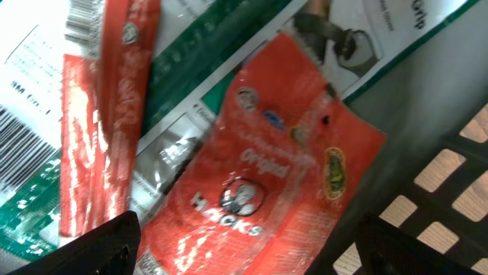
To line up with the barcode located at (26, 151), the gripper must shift left.
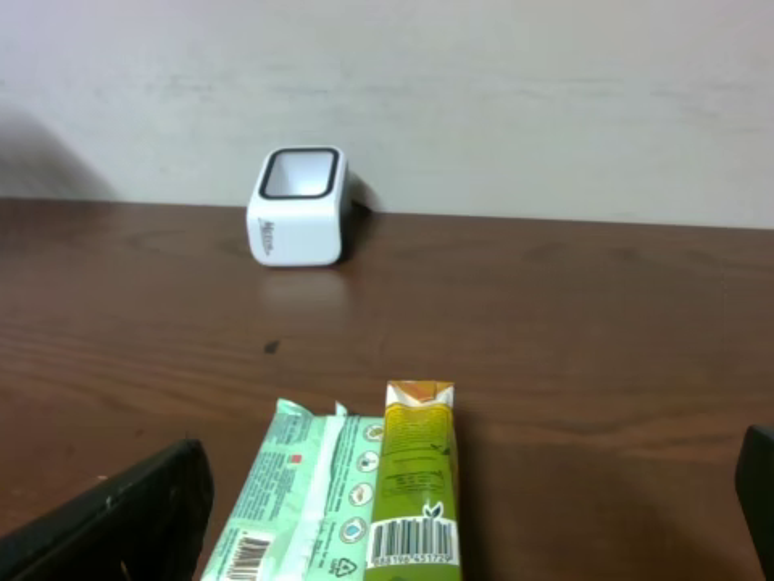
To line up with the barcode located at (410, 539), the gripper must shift left.
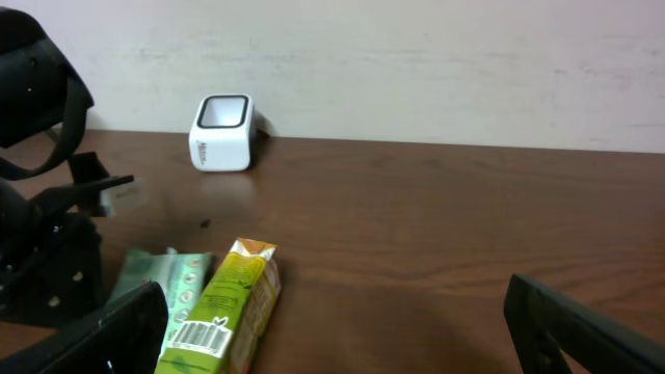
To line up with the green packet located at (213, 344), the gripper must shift left.
